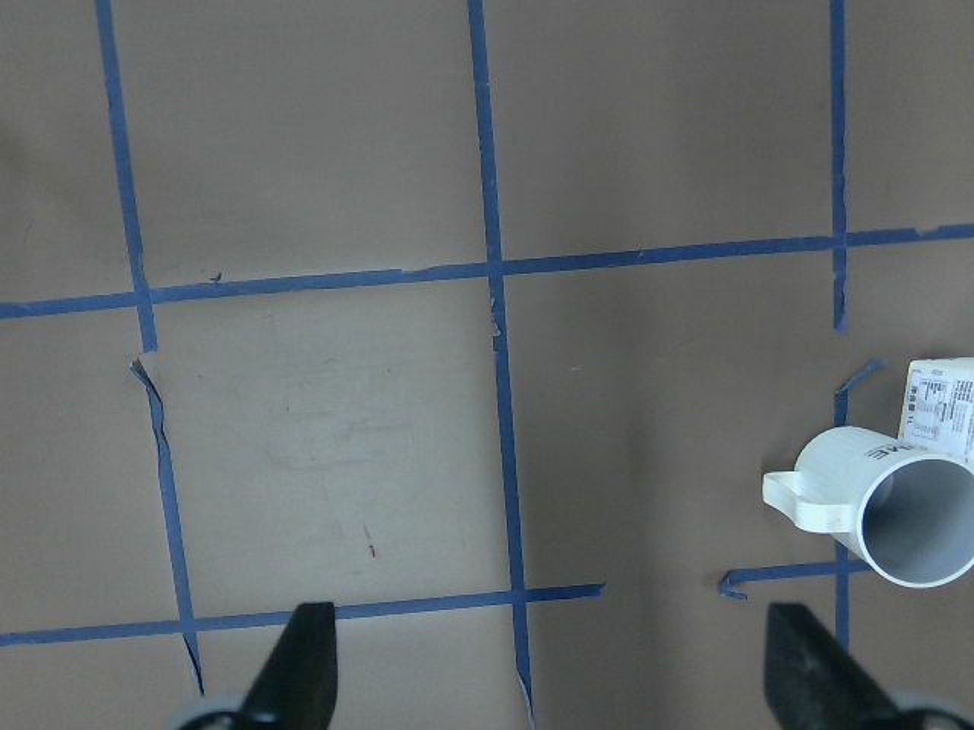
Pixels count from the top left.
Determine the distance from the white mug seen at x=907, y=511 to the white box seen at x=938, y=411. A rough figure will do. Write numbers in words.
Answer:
three inches
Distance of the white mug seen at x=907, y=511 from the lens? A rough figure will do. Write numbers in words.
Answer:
nineteen inches
